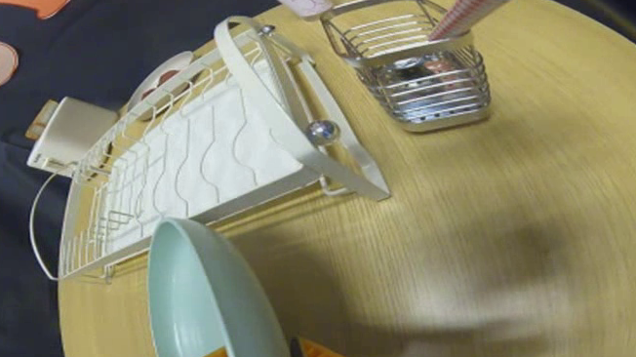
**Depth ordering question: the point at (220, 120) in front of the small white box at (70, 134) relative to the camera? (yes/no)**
Yes

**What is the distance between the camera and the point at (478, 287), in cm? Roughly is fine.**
17

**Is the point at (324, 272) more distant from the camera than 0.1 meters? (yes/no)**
Yes

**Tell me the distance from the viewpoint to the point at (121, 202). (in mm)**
442

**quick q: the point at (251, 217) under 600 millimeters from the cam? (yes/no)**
Yes

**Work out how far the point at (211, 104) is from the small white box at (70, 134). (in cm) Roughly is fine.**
36

